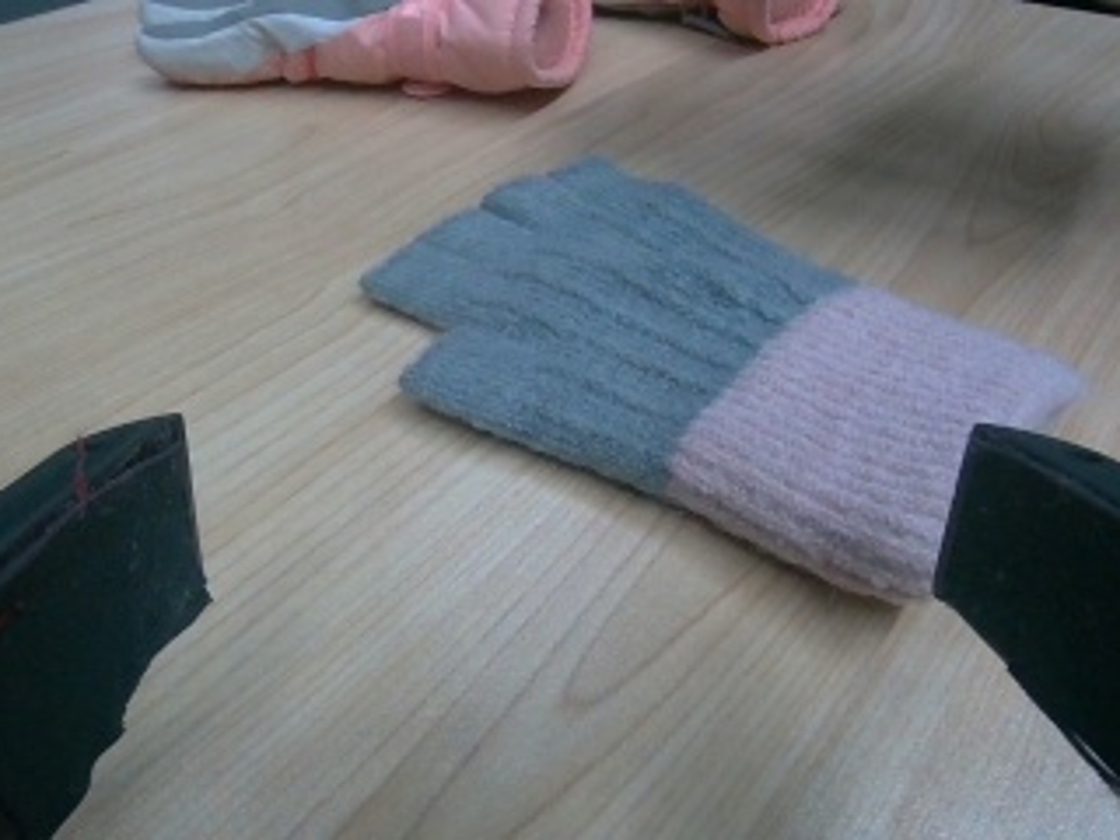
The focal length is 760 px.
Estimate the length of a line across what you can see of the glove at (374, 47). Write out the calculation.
Real size ~ 18.8 cm
Opposite edges: (138, 47), (582, 47)
Apparent size = 582 - 138 = 444 px
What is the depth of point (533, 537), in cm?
15.1
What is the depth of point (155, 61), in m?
0.322
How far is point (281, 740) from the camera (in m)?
0.124
